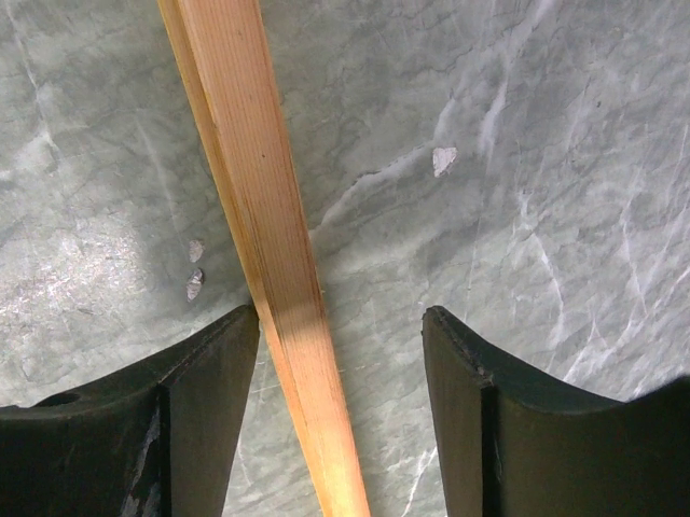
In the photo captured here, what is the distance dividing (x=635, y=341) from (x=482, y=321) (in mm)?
92

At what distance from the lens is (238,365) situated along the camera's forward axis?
127 millimetres

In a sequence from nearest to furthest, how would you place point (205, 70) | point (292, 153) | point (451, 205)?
point (205, 70) → point (292, 153) → point (451, 205)

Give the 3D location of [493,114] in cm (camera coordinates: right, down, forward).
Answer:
(4.4, -4.3, 13.9)

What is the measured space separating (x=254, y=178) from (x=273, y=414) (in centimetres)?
10.0

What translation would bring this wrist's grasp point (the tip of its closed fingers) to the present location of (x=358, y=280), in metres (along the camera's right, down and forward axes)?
(0.006, -0.011, 0.009)

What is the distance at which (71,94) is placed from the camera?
4.30 inches

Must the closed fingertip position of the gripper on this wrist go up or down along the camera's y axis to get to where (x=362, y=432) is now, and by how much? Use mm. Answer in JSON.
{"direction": "down", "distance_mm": 57}

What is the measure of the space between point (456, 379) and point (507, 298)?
0.09m

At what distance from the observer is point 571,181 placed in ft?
0.52

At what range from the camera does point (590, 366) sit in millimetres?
219

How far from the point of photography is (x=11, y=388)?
14.6cm

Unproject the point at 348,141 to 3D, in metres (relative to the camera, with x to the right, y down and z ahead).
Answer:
(0.001, -0.033, 0.132)

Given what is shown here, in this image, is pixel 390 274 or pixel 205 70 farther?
pixel 390 274

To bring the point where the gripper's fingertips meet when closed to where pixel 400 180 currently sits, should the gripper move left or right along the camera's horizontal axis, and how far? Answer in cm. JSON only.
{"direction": "right", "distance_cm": 1.9}

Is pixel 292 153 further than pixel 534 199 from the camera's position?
No

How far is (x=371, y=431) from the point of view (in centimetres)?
20.1

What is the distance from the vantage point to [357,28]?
11.7cm

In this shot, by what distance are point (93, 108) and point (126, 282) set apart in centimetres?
5.0

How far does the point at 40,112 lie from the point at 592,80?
152 mm

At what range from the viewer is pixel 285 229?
5.18 inches

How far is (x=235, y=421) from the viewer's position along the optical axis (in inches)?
4.83

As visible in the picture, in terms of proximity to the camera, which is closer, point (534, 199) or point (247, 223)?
point (247, 223)

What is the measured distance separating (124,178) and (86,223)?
0.055 feet

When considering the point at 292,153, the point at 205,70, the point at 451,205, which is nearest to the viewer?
the point at 205,70

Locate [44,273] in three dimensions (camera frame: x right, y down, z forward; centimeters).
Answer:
(-8.2, 0.4, 13.0)

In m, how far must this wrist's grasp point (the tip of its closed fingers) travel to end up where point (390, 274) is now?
0.02
